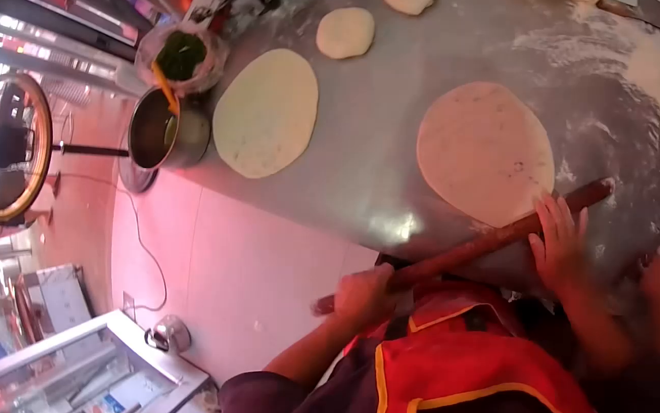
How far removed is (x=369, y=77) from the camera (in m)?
0.50

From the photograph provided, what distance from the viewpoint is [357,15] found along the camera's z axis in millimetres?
475

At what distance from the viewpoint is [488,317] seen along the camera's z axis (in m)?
0.41

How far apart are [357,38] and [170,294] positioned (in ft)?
5.52

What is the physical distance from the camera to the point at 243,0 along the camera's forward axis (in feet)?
1.60

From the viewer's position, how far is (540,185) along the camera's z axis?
1.399ft

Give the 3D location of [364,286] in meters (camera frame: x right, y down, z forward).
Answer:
(0.048, 0.118, 0.451)

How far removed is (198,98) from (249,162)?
0.19 m

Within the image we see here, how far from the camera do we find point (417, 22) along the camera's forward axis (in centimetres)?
46.7

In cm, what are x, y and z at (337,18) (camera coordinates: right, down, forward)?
(-0.4, -32.9, 48.4)

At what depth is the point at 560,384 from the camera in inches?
7.25

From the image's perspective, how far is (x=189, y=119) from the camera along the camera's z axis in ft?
1.79

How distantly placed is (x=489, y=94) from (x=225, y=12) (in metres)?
0.57

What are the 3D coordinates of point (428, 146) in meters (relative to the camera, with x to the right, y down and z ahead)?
(0.153, -0.095, 0.472)

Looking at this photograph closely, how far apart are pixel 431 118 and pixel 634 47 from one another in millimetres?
487

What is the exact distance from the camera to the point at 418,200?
49.0cm

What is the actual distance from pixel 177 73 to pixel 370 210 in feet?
1.70

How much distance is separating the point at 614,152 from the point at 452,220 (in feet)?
1.11
